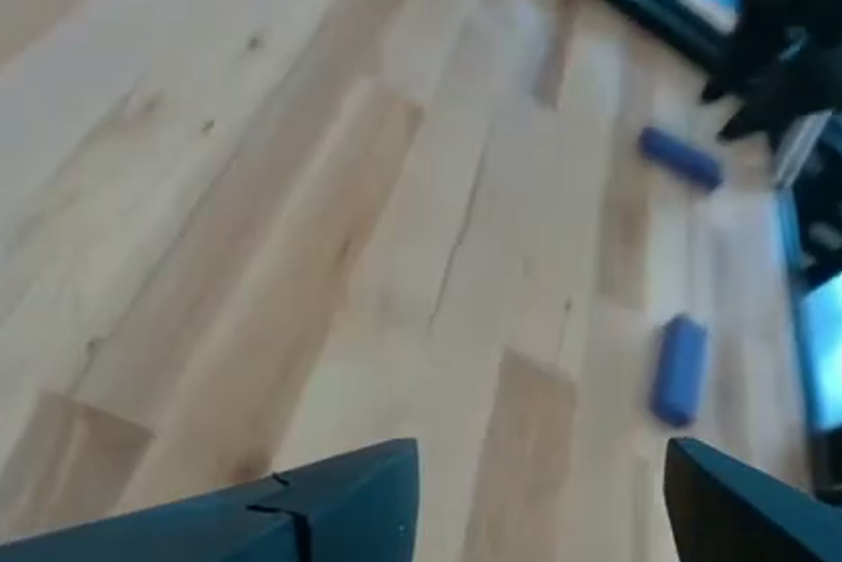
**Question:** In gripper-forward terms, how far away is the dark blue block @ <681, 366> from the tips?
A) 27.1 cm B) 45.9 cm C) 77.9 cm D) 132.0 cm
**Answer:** A) 27.1 cm

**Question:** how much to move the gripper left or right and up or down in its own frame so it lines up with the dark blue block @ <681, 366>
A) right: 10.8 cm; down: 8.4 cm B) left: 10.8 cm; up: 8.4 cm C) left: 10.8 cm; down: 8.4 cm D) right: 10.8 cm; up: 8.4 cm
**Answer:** A) right: 10.8 cm; down: 8.4 cm

